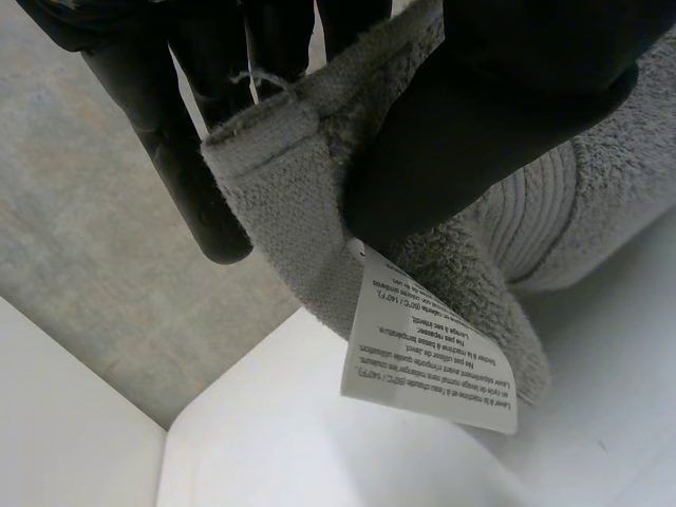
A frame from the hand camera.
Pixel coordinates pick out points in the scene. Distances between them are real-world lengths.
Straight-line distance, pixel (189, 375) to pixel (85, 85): 468 mm.
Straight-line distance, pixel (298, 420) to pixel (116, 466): 261 mm.
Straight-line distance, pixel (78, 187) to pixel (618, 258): 673 mm.
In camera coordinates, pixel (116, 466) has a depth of 529 mm.
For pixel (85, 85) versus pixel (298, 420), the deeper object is pixel (85, 85).
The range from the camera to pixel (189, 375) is 698 mm.
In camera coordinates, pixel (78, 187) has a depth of 591 mm.
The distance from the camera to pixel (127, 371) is 666 mm.
